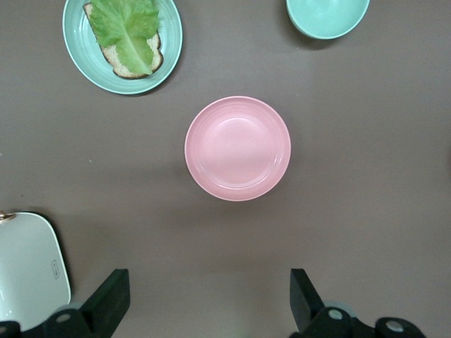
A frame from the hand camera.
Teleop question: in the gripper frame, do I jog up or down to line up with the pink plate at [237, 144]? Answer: Up
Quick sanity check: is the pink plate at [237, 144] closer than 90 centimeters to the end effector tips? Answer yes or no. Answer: Yes
